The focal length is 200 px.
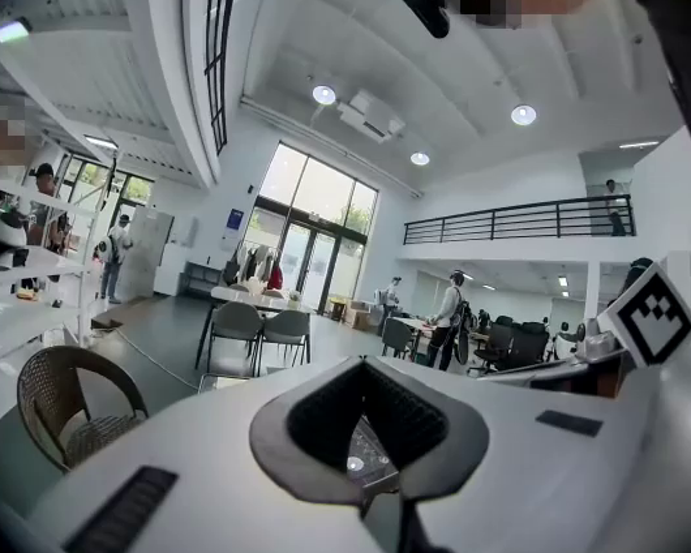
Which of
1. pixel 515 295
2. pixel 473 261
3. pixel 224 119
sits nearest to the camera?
pixel 224 119

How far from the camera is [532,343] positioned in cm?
218.9

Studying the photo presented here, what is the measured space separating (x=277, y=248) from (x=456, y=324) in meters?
4.334

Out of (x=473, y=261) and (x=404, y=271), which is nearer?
(x=473, y=261)

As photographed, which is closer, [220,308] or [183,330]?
[220,308]

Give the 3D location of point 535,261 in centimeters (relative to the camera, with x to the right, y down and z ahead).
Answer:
(390.0, -23.1, 304.8)

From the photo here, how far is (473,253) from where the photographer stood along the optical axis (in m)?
4.272

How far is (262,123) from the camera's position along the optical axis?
14.171 ft

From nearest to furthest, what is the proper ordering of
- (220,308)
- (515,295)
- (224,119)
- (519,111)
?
(220,308), (519,111), (224,119), (515,295)

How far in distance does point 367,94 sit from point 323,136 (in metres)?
1.563

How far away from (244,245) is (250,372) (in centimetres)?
329.1

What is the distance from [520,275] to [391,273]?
3.800m

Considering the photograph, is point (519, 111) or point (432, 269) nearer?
point (519, 111)

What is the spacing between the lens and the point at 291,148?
15.992ft

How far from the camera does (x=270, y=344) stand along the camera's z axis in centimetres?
285.0

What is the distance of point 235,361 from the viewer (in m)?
2.060

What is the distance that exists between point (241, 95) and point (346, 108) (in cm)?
272.6

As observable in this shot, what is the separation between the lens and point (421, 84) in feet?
10.441

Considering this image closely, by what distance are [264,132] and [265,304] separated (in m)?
4.923

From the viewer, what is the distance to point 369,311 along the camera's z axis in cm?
542.4

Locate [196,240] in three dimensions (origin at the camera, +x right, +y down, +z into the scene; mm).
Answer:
(-3422, -753, 3930)

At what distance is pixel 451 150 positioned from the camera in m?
4.913

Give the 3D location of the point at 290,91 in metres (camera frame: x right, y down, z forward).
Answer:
(-1.654, -5.056, 4.088)
